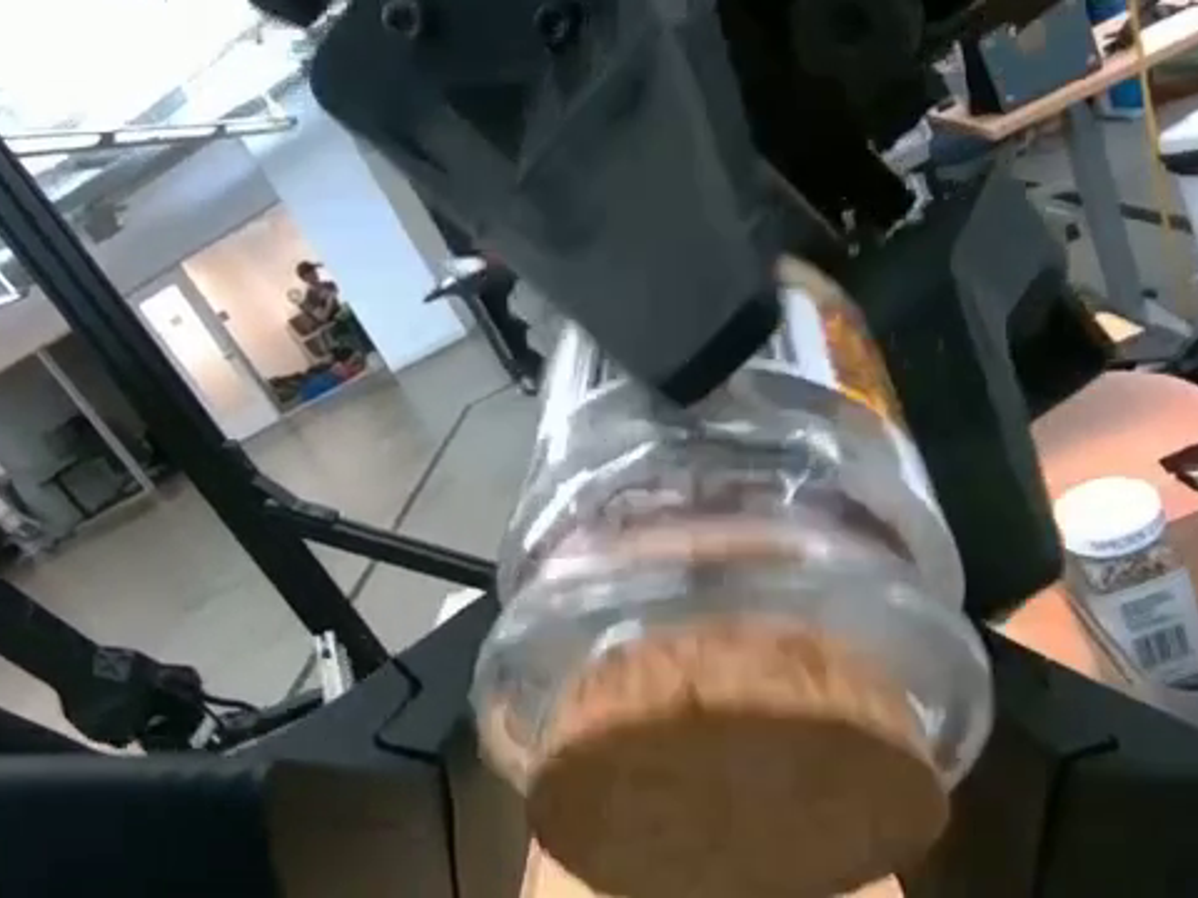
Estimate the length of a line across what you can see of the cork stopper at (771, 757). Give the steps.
Actual size ~ 3.0 cm
Opposite edges: (542, 757), (924, 757)
Size in pixels = 924 - 542 = 382 px
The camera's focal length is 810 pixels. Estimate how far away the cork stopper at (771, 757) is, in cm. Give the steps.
Depth = focal length * actual size / size in pixels = 810 * 3.0 / 382 = 6.4 cm
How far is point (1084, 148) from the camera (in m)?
2.238
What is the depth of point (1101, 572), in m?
0.367
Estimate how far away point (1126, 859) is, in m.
0.052
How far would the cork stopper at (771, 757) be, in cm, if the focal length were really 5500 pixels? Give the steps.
Depth = focal length * actual size / size in pixels = 5500 * 3.0 / 382 = 43.2 cm
